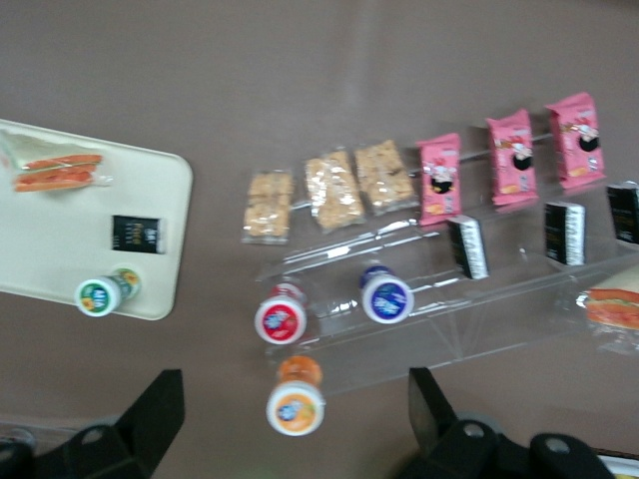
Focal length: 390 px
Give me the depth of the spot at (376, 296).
Close to 17.4in.
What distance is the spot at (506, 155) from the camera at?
The camera is 20.6in from the spot at (506, 155).
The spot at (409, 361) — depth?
I'd estimate 24.7in.
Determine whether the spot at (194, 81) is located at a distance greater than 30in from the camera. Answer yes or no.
no
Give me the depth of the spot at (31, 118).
22.8in.
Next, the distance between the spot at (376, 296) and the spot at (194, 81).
16.4in or so.
